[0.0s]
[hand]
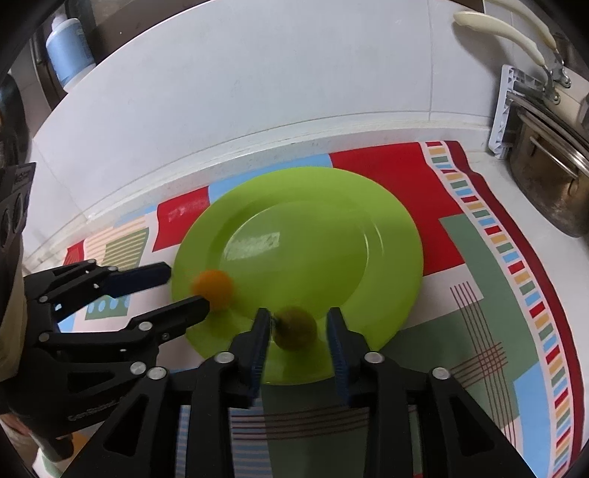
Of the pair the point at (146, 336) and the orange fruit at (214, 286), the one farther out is the orange fruit at (214, 286).
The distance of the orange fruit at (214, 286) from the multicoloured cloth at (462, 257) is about 20.4 cm.
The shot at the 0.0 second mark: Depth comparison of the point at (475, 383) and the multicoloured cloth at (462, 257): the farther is the multicoloured cloth at (462, 257).
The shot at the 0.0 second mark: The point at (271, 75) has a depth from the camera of 20.0 cm.
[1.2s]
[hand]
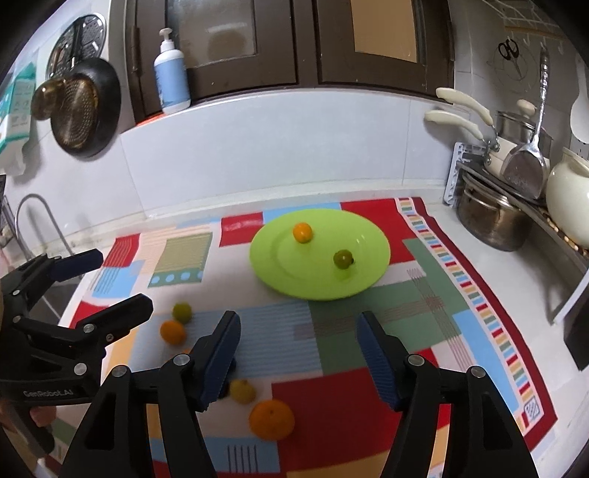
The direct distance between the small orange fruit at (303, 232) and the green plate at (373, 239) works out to 11.5 cm.
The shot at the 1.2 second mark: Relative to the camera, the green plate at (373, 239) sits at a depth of 35.2 cm.
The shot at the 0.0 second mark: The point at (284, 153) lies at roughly 25.9 cm from the camera.
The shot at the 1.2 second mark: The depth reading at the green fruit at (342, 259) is 31.0 cm.
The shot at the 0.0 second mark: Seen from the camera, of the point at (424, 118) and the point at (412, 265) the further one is the point at (424, 118).
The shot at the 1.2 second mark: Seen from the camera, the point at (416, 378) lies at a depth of 5.8 cm.
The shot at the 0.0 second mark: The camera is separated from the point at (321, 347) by 13.0 cm.
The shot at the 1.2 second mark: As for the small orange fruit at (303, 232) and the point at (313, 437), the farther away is the small orange fruit at (303, 232).
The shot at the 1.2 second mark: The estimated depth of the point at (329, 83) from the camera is 38.0 cm.
